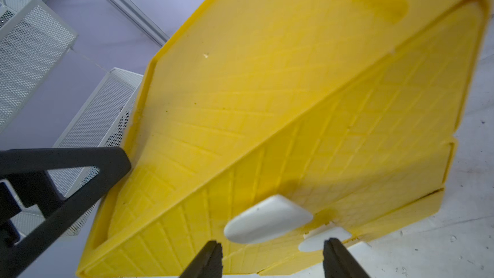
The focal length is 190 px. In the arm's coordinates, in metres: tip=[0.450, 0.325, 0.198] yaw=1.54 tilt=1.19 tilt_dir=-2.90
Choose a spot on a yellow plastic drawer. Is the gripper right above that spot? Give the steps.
Yellow plastic drawer: at (303, 95)
Where the gripper would land: (271, 249)
Error right in the image ≈ 0.044 m
Error up in the image ≈ 0.031 m
Image right, in the arm's axes = (cos(yaw), sin(yaw)) = (cos(1.54), sin(1.54)) = (0.031, 1.000)
Image up, in the arm's axes = (-sin(yaw), cos(yaw)) = (-1.000, 0.031)
Move = error right * image right + error up * image up = 0.044 * (0.031, 1.000) + 0.031 * (-1.000, 0.031) = (-0.030, 0.045) m
Target = tip + move = (0.450, 0.325) + (-0.030, 0.045) = (0.420, 0.370) m
Distance to move = sqrt((-0.030)^2 + 0.045^2) = 0.054 m
Lined up (within 0.02 m)? 0.054 >= 0.02, so no
